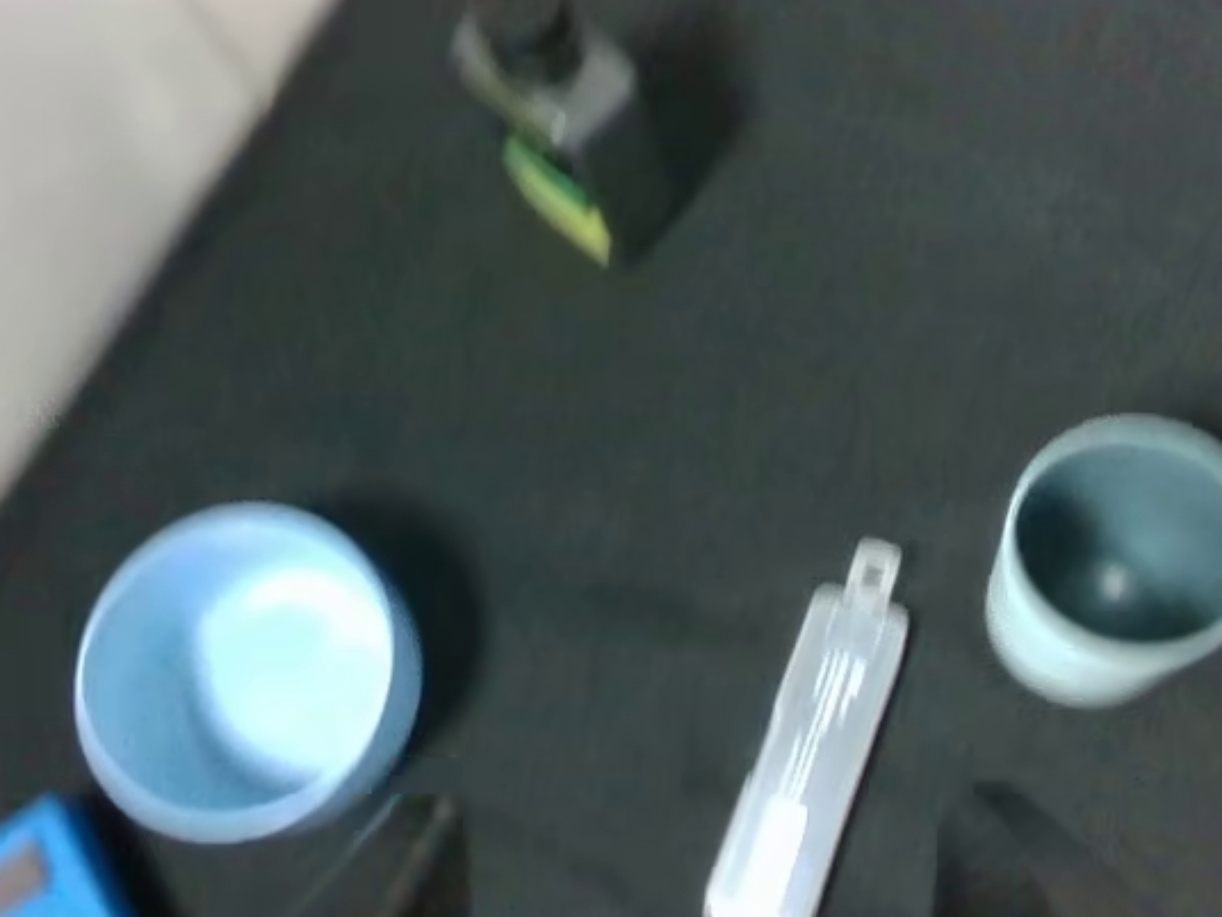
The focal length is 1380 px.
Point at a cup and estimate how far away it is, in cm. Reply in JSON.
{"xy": [247, 680], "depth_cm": 51.7}
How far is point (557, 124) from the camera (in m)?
0.459
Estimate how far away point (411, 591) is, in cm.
52.2
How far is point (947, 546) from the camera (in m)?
0.499
